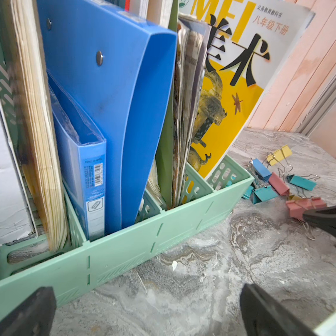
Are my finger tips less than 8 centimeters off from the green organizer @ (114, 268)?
No.
